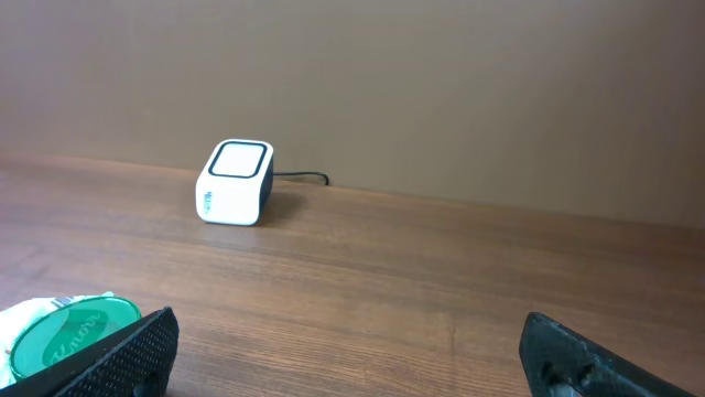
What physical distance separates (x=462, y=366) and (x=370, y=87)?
0.42 m

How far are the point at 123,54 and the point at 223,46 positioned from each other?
18.2 cm

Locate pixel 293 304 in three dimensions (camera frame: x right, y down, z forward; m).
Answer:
(-0.058, 0.111, 0.369)

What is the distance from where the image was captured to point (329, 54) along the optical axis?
1.827 ft

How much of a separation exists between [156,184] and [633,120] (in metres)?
0.77

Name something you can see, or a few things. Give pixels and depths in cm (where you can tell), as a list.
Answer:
- thin black cable (310,173)
- plain tan wall (441,88): 55.6 cm

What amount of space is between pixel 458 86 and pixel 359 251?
11.79 inches

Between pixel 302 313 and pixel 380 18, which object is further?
pixel 380 18

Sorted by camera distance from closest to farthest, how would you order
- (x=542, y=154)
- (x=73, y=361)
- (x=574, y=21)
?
(x=73, y=361)
(x=574, y=21)
(x=542, y=154)

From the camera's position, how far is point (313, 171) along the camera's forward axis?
64.7 cm

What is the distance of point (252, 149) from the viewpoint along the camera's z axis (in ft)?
1.79

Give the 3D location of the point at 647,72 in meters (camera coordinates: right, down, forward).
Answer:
(0.426, -0.179, 0.506)

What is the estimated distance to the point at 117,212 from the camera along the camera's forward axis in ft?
1.70

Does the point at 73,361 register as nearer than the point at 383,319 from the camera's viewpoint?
Yes

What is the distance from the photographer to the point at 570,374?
0.07 m

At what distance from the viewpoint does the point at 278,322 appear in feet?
1.13

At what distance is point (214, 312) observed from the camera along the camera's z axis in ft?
1.16

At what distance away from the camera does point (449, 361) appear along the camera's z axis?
0.32 m
